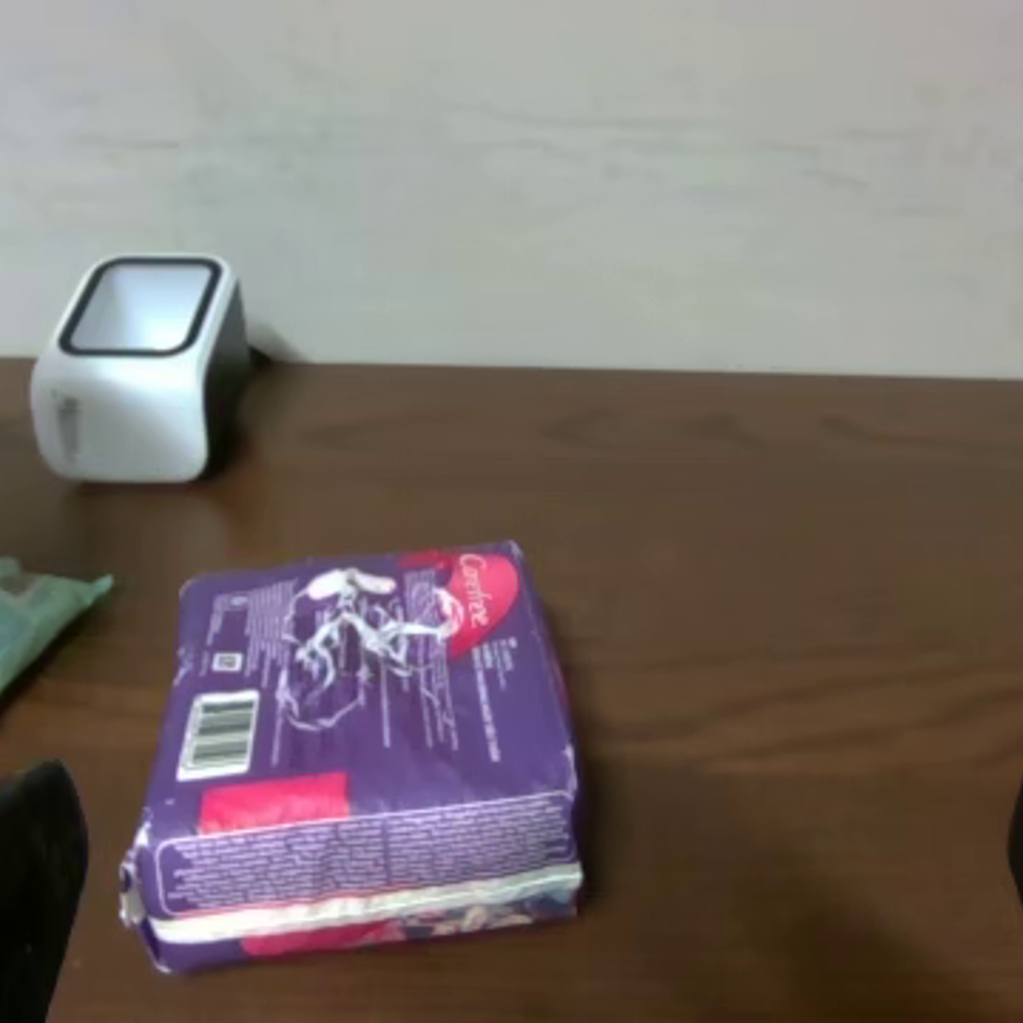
Which way should the gripper drift, right or left, to steer clear of the purple pack? right
Would the test x < width / 2 evaluate to true for the purple pack? yes
